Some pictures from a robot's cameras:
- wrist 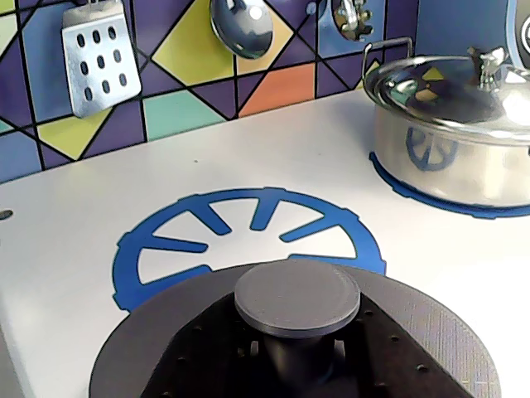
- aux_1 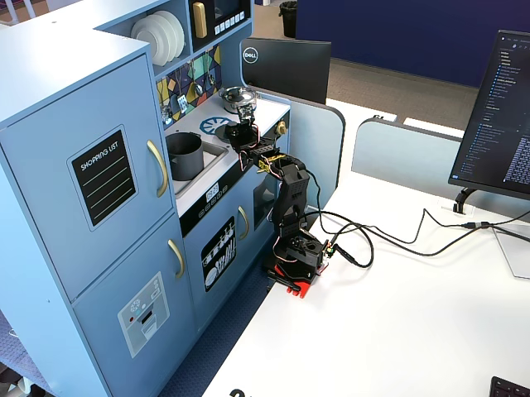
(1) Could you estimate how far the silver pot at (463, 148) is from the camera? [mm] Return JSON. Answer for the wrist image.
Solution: {"answer_mm": 223}
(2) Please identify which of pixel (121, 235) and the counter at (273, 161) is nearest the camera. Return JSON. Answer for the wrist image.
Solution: {"answer": "pixel (121, 235)"}
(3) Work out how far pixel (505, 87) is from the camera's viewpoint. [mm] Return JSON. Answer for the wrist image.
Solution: {"answer_mm": 244}
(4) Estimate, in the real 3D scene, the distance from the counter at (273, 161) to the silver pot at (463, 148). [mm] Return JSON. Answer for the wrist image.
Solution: {"answer_mm": 97}
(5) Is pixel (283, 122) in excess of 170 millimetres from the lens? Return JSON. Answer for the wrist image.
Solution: {"answer": true}
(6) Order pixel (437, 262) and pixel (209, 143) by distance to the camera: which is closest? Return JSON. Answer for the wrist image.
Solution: {"answer": "pixel (437, 262)"}
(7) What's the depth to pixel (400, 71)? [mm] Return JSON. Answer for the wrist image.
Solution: {"answer_mm": 279}
